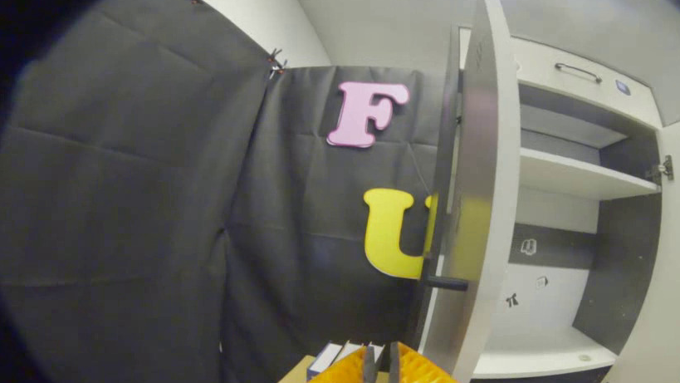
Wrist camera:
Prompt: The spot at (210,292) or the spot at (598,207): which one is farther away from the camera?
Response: the spot at (210,292)

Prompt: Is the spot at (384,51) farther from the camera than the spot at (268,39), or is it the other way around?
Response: the spot at (384,51)

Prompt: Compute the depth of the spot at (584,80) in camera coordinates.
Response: 30.3 cm

